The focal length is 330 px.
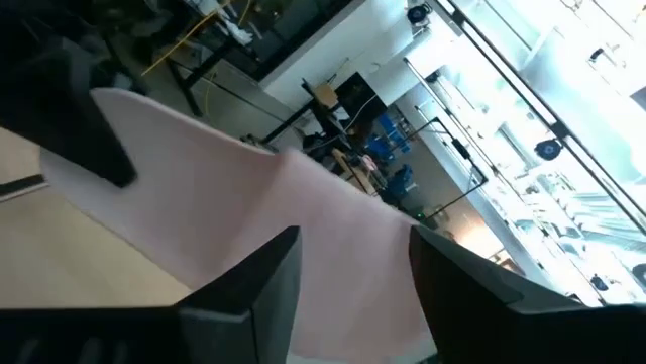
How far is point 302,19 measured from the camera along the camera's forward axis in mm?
4736

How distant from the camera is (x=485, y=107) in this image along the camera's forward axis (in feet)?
15.345

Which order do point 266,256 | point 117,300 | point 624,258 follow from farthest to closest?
point 624,258
point 117,300
point 266,256

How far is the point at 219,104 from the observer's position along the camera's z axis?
3849 mm

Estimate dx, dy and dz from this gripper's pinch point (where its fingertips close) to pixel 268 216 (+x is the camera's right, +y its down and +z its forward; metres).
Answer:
(-0.043, -0.001, 0.070)

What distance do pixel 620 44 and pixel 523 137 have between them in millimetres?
1744

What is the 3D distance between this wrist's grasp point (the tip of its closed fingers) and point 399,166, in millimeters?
4713

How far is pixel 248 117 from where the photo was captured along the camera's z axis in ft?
14.424

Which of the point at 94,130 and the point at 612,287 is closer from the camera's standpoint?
the point at 94,130

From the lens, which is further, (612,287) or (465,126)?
(465,126)

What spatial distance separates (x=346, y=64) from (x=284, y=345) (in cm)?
529.1

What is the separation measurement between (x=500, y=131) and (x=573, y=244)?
66.55 inches

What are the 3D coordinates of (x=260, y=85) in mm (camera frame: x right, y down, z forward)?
(-1026, -1479, 4922)

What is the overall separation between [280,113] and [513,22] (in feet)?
10.772

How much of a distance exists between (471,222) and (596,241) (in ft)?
4.535

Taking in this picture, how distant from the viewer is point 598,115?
3.178m

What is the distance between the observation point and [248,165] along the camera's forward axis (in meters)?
0.184

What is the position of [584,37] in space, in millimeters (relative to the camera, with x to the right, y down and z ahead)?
(2306, -1316, 2928)

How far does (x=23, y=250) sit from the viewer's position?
0.301 meters

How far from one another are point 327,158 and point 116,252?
342.4cm

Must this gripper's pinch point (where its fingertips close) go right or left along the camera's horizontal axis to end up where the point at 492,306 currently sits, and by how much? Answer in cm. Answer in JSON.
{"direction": "right", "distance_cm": 2.1}

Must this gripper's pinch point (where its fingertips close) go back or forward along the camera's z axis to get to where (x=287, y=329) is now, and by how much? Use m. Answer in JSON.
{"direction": "back", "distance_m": 0.025}

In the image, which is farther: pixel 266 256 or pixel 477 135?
pixel 477 135

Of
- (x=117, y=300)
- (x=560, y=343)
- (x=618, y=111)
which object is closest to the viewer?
(x=560, y=343)

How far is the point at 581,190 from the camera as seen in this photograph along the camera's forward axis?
12.907ft

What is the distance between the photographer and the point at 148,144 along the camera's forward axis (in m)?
0.191

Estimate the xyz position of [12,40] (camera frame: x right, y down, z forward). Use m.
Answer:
(-0.143, -0.064, 0.147)
